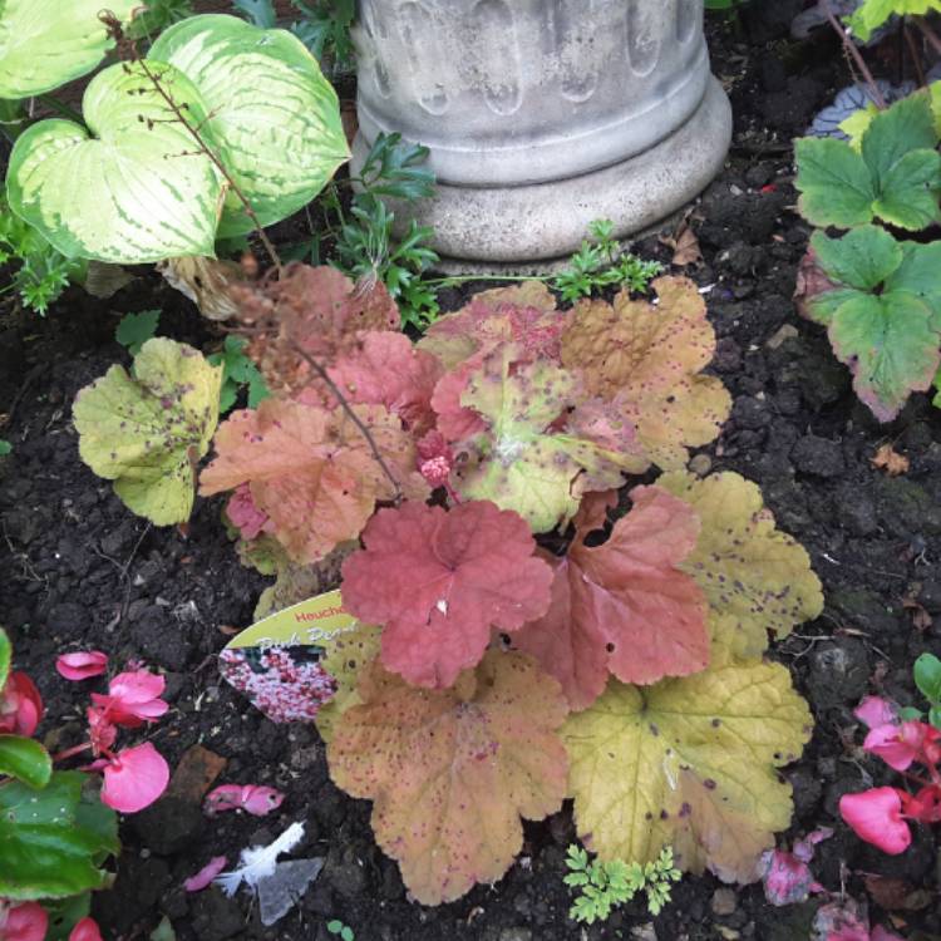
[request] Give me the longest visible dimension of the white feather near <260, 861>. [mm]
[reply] 53 mm
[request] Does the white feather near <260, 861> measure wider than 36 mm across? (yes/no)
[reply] No
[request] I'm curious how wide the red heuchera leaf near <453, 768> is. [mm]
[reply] 117 mm
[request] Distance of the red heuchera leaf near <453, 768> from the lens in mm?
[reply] 763 mm
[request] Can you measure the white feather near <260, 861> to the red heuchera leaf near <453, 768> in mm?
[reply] 128 mm
